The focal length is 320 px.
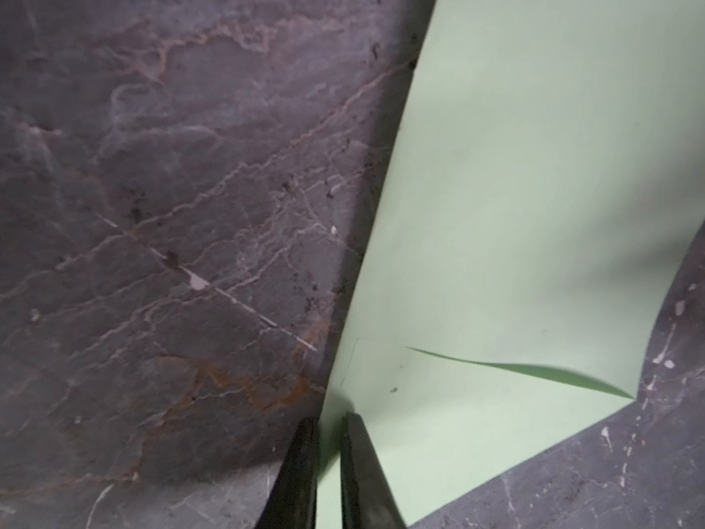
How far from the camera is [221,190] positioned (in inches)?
2.93

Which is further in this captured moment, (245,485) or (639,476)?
(639,476)

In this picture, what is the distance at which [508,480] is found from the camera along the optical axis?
0.395ft

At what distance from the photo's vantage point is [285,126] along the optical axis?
7.5cm

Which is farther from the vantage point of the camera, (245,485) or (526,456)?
(526,456)

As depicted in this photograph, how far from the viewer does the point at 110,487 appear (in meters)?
0.086

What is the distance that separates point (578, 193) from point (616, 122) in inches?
0.71

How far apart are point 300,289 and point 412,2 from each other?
7.0 centimetres

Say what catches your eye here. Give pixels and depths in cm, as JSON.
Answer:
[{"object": "dark stone table", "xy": [93, 230], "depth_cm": 7.0}]

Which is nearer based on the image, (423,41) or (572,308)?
(423,41)

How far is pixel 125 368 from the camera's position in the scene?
0.079 m

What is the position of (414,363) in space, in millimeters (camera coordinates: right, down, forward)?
(17, 27, 97)

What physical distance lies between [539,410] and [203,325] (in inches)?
4.32

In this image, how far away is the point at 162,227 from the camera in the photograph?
0.073m

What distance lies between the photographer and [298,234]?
0.082 metres

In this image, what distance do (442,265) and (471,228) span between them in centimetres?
1.2

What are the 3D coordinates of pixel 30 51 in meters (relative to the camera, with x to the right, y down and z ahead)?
(-0.066, -0.040, 0.059)

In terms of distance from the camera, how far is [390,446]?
0.333 feet
